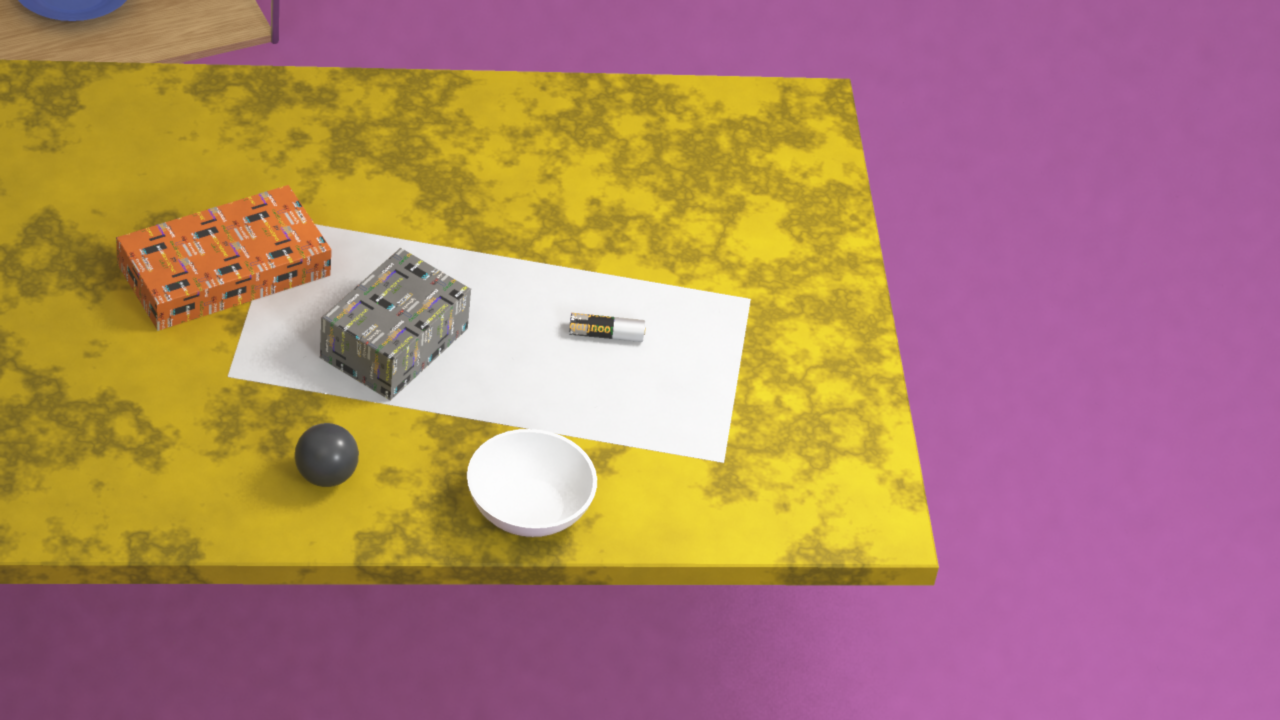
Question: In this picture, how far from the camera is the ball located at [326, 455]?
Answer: 274 centimetres

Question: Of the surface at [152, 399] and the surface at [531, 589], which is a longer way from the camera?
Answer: The surface at [531, 589]

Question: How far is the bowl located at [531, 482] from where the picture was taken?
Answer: 281 centimetres

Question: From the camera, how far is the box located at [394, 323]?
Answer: 285 centimetres

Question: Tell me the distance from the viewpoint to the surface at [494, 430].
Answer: 285 centimetres

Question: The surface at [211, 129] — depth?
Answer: 308 centimetres

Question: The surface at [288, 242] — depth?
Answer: 293 centimetres

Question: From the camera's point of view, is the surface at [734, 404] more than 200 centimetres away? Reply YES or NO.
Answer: YES

